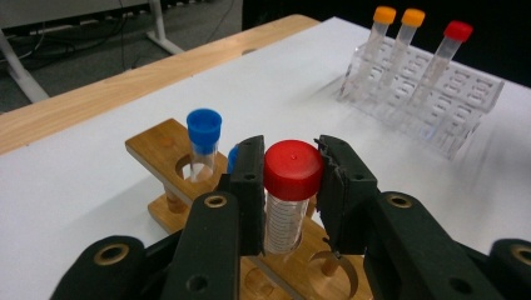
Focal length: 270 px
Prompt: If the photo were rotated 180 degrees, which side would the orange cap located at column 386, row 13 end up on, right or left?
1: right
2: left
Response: 2

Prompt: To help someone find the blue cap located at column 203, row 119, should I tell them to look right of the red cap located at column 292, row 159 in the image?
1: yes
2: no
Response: 2

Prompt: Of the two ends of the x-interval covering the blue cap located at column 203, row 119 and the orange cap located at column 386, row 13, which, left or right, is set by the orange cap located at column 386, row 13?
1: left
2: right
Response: 2

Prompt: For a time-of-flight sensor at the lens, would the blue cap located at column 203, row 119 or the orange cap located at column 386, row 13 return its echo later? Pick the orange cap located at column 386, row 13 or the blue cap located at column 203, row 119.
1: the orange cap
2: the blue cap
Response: 1

